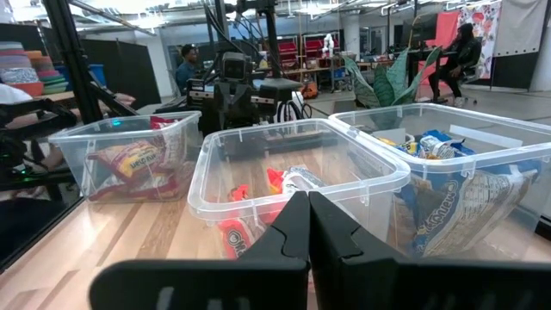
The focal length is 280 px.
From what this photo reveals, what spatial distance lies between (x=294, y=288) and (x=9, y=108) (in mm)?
958

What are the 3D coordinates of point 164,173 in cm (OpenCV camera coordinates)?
(-22.1, 3.4, 53.6)

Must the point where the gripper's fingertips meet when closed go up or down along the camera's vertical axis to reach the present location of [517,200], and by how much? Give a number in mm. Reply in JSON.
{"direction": "down", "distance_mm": 28}

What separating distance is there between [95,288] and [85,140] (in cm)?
56.9

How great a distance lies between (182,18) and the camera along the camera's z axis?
4.669 metres

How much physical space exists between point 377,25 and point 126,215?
5.445m

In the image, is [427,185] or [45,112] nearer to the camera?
[427,185]

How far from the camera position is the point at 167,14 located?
181.20 inches

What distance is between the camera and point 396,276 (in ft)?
0.128

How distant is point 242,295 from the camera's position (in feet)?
0.113

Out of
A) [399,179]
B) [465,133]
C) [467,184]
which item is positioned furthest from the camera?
[465,133]

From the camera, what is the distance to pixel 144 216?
1.652 feet

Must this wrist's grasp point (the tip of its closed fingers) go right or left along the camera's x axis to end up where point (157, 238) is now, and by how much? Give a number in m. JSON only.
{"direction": "left", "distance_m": 0.199}

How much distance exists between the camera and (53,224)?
506 mm

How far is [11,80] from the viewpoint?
1654 millimetres

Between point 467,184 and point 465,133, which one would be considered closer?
point 467,184

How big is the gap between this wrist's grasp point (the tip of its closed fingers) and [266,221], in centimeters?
10.7

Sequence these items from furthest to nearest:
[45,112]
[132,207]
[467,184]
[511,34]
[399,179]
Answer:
[511,34] > [45,112] > [132,207] > [467,184] > [399,179]

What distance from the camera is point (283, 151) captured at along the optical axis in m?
0.450

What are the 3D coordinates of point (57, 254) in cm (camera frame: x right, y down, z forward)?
(-33.6, 14.9, 41.7)

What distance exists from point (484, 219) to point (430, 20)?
515.6cm

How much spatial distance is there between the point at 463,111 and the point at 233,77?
417 millimetres

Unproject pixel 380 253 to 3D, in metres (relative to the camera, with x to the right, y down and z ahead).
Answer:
(0.022, 0.021, 0.061)

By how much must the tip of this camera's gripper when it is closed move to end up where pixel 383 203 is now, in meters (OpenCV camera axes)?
(0.074, 0.021, 0.118)

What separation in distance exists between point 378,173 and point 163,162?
0.400 meters

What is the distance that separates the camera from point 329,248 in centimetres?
7.0

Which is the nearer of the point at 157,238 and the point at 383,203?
the point at 383,203
